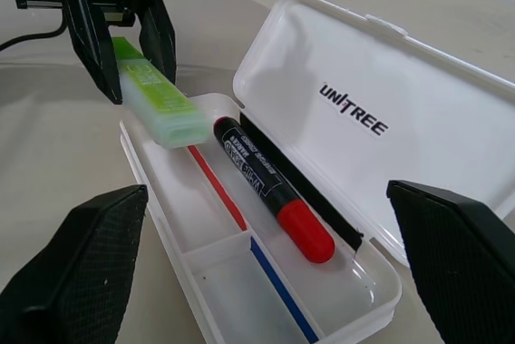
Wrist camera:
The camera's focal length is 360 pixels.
- grip width for the red marker near (273, 199): 0.5 inches
- estimated depth of the red marker near (273, 199): 6.0 inches
